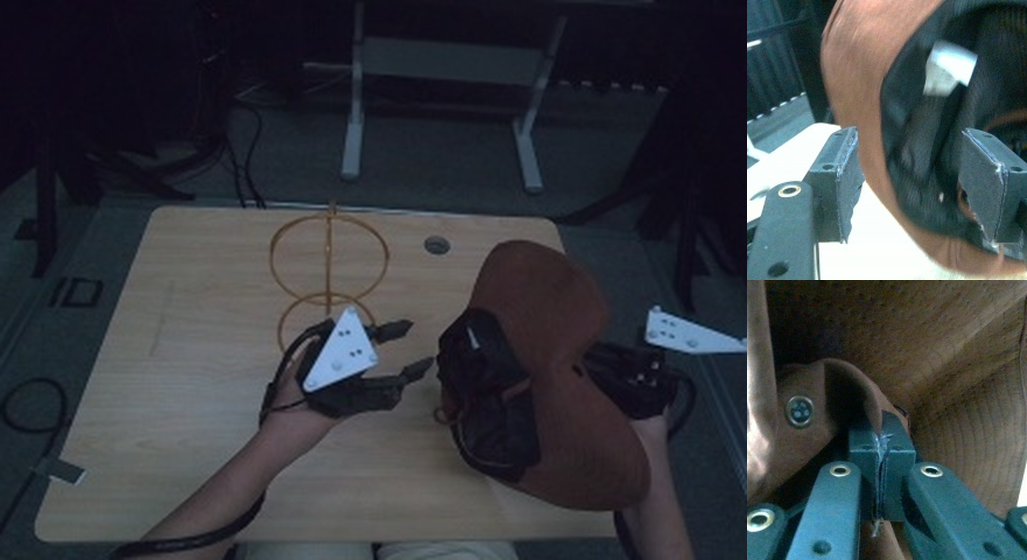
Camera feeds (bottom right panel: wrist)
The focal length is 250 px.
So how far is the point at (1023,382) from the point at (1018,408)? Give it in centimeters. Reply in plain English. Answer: Straight-line distance, the point at (1023,382) to the point at (1018,408): 1.8 cm.
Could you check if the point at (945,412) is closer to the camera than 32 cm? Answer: yep
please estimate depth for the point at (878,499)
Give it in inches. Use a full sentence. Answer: The estimated depth of the point at (878,499) from the camera is 3.4 in.
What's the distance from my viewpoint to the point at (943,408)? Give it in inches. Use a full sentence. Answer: The distance from the camera to the point at (943,408) is 7.2 in.
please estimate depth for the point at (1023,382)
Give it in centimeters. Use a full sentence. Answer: The camera is separated from the point at (1023,382) by 17.7 cm.
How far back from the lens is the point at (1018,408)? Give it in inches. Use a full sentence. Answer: From the viewpoint of this photo, the point at (1018,408) is 7.2 in away.
